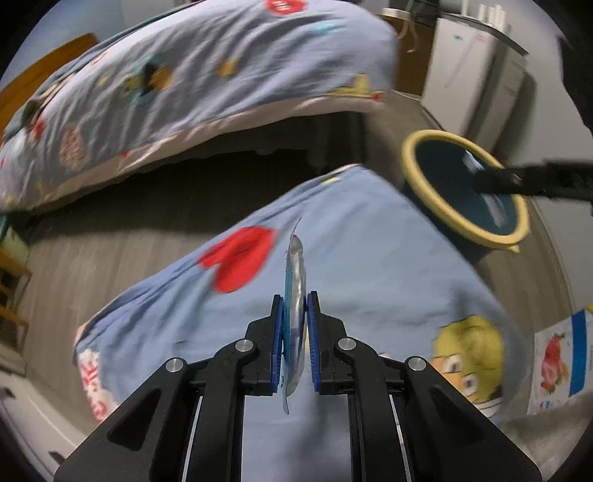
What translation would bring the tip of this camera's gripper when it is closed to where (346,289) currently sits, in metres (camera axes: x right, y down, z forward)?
(0.051, 0.011, 0.096)

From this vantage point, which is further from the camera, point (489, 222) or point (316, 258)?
point (489, 222)

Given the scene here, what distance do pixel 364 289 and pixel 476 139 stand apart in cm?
91.6

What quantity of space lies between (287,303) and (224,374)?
47mm

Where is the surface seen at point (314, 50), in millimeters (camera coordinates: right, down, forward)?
(26, -287, 246)

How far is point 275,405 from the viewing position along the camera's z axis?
0.170 metres

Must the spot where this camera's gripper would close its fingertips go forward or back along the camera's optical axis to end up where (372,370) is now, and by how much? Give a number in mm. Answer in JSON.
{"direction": "back", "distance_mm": 67}

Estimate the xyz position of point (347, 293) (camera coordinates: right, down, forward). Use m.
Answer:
(0.051, 0.049, 0.225)

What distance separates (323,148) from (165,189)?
20.77 inches

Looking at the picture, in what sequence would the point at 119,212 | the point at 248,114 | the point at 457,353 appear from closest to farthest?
the point at 457,353, the point at 248,114, the point at 119,212

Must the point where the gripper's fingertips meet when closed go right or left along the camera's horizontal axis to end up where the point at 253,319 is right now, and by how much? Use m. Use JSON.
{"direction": "left", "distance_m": 0.043}

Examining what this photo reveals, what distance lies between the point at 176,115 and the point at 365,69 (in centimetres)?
35.6

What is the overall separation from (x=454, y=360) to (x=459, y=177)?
39.1 cm

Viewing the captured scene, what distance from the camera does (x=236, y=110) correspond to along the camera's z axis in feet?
1.071

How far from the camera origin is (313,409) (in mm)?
170

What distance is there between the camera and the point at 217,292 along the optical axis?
0.226 m

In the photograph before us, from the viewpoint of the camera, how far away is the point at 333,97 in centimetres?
27.0

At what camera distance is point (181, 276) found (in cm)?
22.7

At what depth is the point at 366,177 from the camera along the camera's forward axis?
30.6 cm

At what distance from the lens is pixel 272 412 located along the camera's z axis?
16.7 cm

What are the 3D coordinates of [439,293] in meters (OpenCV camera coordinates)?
(0.159, 0.053, 0.216)

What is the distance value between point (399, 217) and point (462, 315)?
0.146m

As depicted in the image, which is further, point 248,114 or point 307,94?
point 248,114

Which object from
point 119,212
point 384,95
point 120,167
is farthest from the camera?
point 119,212

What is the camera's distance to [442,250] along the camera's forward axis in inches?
9.55

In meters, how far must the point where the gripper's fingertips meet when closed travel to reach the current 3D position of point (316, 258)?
0.120

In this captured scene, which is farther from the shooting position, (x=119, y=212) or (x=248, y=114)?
(x=119, y=212)
